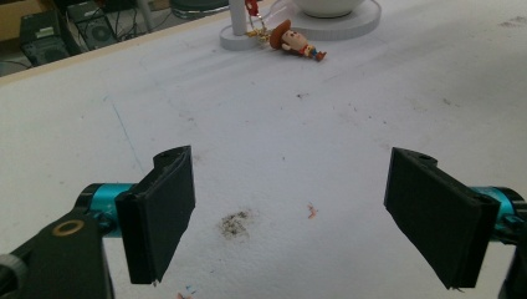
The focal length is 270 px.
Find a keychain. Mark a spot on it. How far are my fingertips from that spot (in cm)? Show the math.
Where the fingertips would meet: pixel (286, 167), depth ≈ 11.4 cm
Keychain: pixel (284, 39), depth ≈ 35.0 cm
Forward = object depth − fingertip depth = 35.0 − 11.4 = 23.6 cm
Right of the fingertips ≈ 1.7 cm
Down from the fingertips ≈ -15.1 cm
Total distance = √(forward² + right² + down²) = √(23.6² + 1.7² + (-15.1)²) = 28.1 cm
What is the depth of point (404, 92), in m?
0.29
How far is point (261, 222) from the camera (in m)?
0.19
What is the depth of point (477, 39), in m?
0.37
